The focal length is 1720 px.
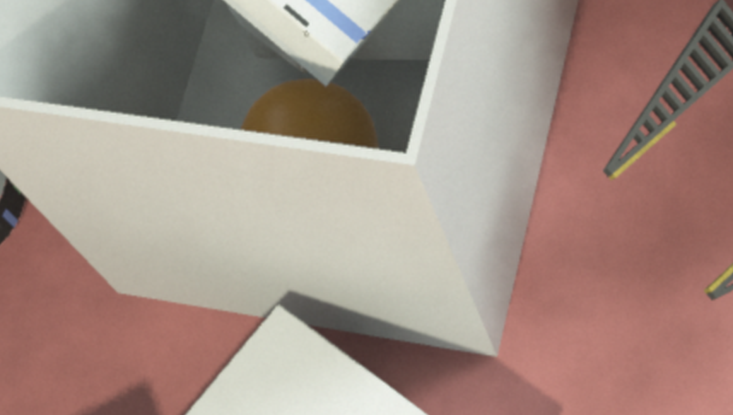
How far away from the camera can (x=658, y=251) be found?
2.725 feet

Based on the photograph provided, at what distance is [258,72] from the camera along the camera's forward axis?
2.999 feet

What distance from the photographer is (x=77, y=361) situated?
872 mm

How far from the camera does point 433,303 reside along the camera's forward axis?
77.4 centimetres

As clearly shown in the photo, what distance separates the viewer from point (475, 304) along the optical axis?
764mm

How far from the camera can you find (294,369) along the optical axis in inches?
30.54

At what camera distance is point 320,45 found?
2.282 ft
